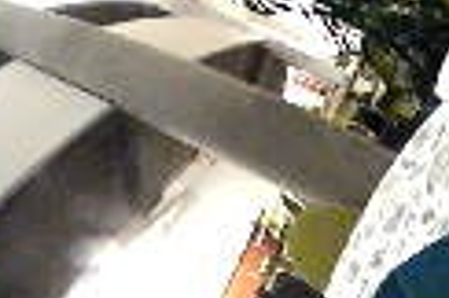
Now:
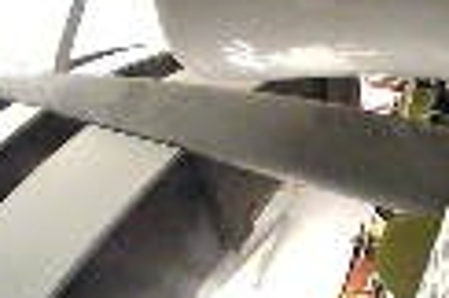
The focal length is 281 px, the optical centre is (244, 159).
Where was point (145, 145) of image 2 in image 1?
[73, 93]
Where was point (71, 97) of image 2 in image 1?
[3, 28]
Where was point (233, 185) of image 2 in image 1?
[153, 151]
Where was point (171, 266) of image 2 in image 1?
[82, 221]
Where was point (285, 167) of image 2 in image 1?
[220, 144]
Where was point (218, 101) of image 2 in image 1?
[159, 64]
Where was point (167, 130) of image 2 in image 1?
[102, 83]
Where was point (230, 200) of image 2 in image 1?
[148, 166]
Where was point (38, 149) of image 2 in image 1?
out of view
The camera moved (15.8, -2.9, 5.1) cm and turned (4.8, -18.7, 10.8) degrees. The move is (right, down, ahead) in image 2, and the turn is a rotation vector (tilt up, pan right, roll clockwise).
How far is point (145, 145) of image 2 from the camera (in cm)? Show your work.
In image 1: (73, 93)
Lens distortion: too large to triangulate
Estimated depth: about 241.4 cm
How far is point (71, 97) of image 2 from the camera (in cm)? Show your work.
In image 1: (3, 28)
Lens distortion: too large to triangulate
Estimated depth: about 281.0 cm
